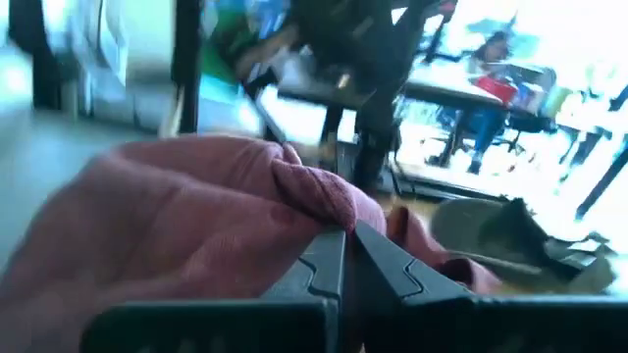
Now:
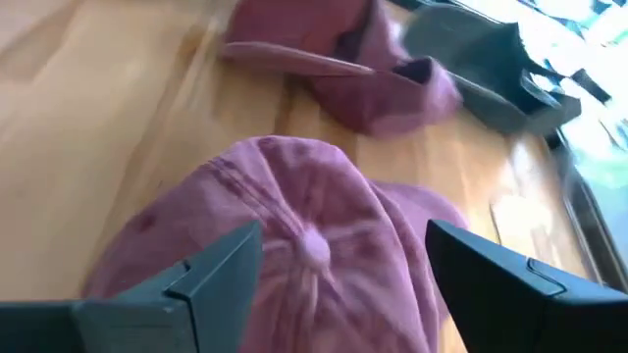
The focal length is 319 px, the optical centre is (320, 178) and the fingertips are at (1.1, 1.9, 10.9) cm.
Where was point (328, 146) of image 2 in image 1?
out of view
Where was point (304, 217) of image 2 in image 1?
out of view
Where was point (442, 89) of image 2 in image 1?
[483, 282]
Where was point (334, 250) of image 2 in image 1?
out of view
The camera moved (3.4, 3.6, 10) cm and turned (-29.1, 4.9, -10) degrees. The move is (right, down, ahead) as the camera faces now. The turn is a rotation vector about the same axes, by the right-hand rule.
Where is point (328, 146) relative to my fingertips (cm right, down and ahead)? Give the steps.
Same point in image 1: out of view, so can't triangulate
Estimated depth ≈ 17.3 cm
Right of the camera = (x - centre x) * depth / focal length = (328 - 320) * 17.3 / 319 = 0.4 cm
Down from the camera = (y - centre y) * depth / focal length = (146 - 178) * 17.3 / 319 = -1.7 cm
From the fingertips = (right, down, depth) - fingertips = (0.4, -1.7, 17.3) - (1.1, 1.9, 10.9) = (-0.7, -3.6, 6.4) cm
Between the fingers? no
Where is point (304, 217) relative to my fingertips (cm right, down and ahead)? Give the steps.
Same point in image 1: out of view, so can't triangulate
Estimated depth ≈ 15.3 cm
Right of the camera = (x - centre x) * depth / focal length = (304 - 320) * 15.3 / 319 = -0.8 cm
Down from the camera = (y - centre y) * depth / focal length = (217 - 178) * 15.3 / 319 = 1.9 cm
From the fingertips = (right, down, depth) - fingertips = (-0.8, 1.9, 15.3) - (1.1, 1.9, 10.9) = (-1.9, 0.0, 4.4) cm
Between the fingers? no
